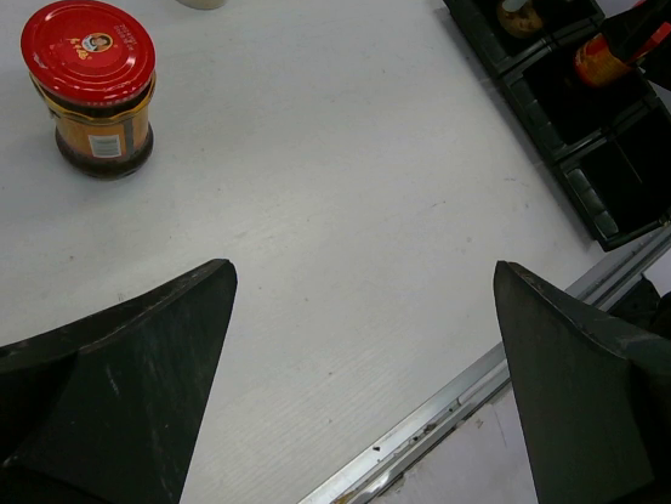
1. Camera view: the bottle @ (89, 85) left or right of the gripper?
Left
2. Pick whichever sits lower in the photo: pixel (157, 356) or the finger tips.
Pixel (157, 356)
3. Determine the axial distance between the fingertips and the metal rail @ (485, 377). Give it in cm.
9 centimetres
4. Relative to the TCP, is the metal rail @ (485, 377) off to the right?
Yes
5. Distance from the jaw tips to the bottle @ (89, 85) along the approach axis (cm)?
14 centimetres
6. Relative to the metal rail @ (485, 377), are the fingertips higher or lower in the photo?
Higher
